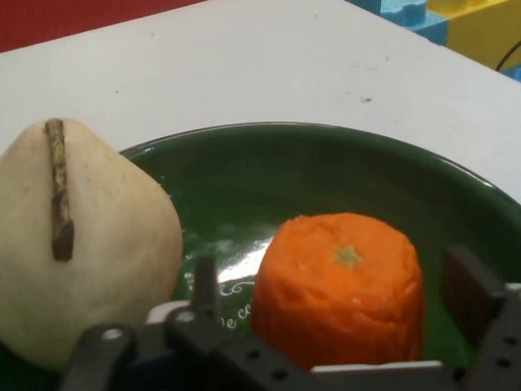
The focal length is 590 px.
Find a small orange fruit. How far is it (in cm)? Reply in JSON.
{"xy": [336, 295], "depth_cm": 17.2}
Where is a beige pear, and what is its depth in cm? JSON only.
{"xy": [65, 241], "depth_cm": 16.9}
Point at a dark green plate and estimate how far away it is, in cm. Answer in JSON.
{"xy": [297, 167], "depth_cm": 28.3}
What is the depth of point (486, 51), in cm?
113.7
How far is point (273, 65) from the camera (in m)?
0.42
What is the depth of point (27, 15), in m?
0.72
